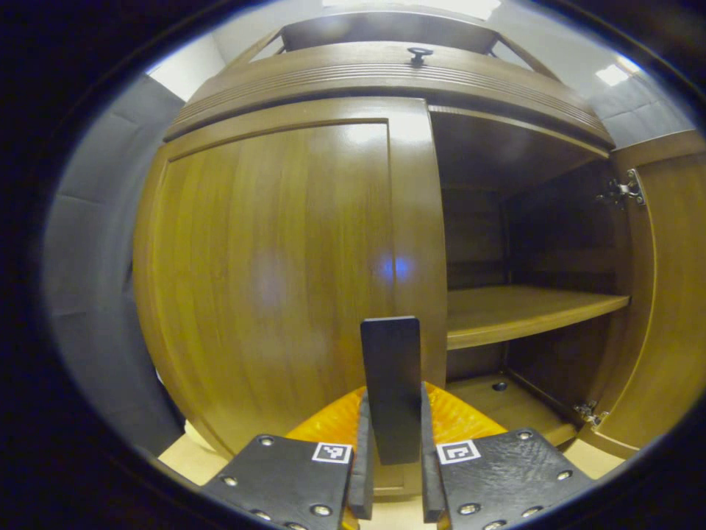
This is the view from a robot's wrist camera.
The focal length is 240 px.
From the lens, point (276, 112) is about 16 centimetres away.
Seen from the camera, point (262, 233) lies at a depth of 16 centimetres.
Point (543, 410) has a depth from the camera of 27 centimetres.
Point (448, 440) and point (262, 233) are 17 centimetres apart.
